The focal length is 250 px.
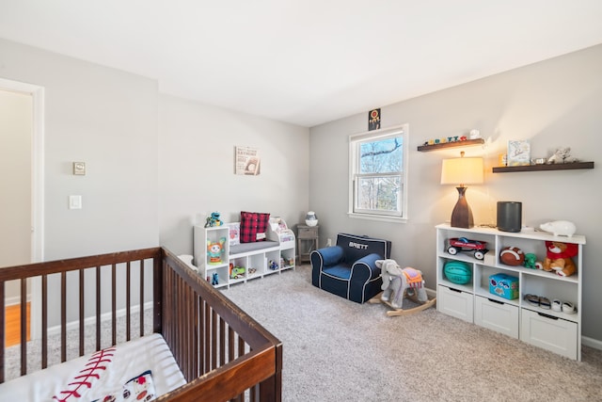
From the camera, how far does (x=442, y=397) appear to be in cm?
151

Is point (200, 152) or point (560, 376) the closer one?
point (560, 376)

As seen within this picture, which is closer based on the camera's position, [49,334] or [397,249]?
[49,334]

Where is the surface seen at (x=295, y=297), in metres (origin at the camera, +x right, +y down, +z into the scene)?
(-0.06, 1.10, 2.90)

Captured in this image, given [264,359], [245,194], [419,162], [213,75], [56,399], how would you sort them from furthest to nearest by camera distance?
1. [245,194]
2. [419,162]
3. [213,75]
4. [56,399]
5. [264,359]

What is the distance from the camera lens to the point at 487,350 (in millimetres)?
1950

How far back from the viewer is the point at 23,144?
8.86 feet

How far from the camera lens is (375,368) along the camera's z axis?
1.75 m

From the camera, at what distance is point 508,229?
2.16m

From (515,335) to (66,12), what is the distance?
4.10 meters

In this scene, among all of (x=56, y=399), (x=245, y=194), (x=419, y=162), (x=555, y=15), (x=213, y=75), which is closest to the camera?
(x=56, y=399)

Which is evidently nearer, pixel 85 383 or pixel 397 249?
pixel 85 383

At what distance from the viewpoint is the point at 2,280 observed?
4.28 feet

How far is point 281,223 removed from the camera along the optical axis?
3928 millimetres

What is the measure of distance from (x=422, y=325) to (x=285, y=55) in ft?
8.83

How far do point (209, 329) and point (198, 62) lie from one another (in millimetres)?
2230

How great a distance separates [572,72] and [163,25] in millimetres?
3222

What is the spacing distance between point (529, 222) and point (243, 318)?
2695mm

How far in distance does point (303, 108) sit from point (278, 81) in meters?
0.88

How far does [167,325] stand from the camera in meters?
1.58

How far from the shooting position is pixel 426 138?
2.96 metres

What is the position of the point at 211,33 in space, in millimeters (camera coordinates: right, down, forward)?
(-664, -1238, 1869)

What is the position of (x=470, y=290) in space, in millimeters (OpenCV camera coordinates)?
(1597, 841, 2379)
